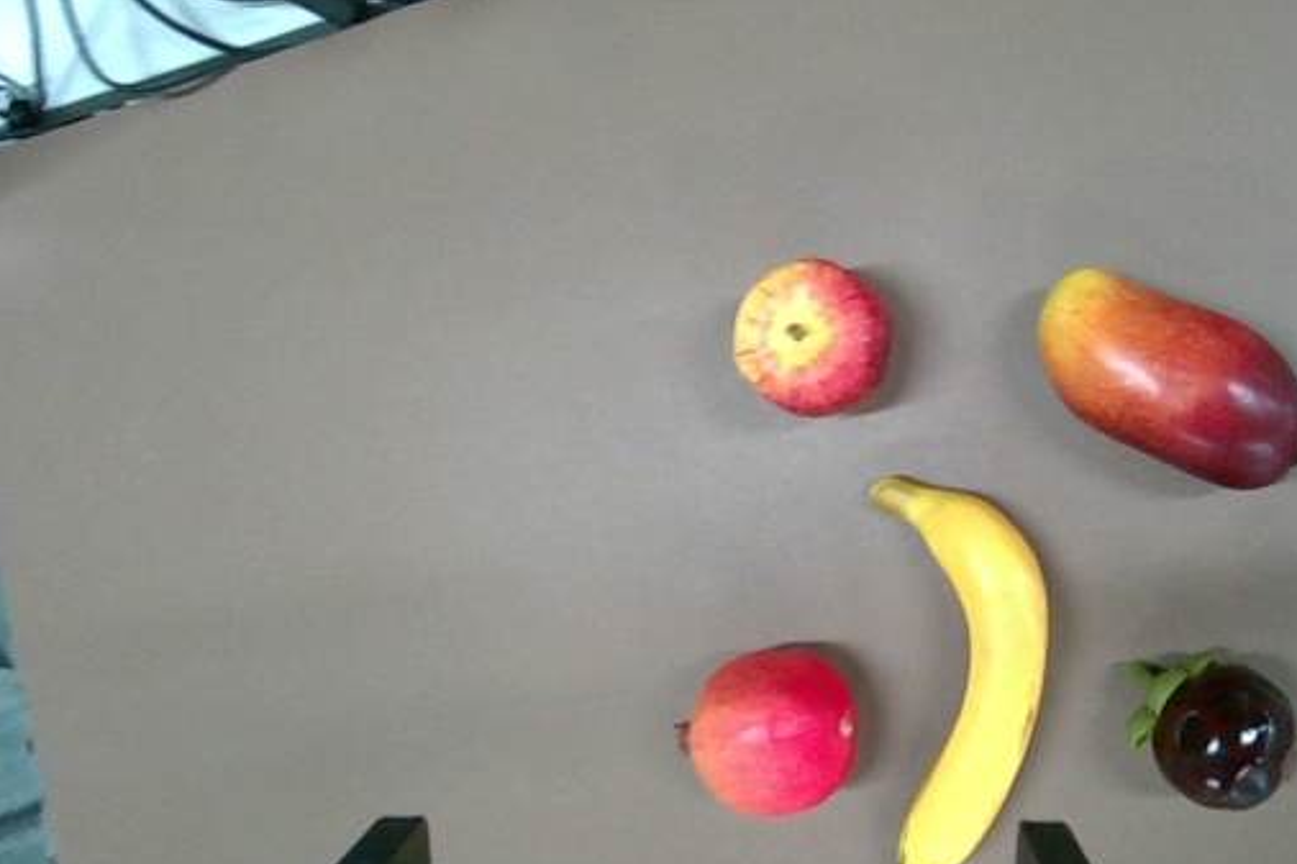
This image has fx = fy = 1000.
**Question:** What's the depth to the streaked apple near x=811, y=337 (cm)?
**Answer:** Maybe 42.7 cm.

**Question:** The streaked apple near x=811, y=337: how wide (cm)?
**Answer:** 6.8 cm

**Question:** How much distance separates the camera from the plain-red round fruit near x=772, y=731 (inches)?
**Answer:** Maybe 17.3 in.

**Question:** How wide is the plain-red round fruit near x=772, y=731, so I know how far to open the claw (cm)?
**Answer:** Roughly 8.0 cm.

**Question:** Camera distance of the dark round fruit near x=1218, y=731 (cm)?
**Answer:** It's about 40.5 cm away.

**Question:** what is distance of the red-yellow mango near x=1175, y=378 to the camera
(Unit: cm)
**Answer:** Depth: 39.3 cm.

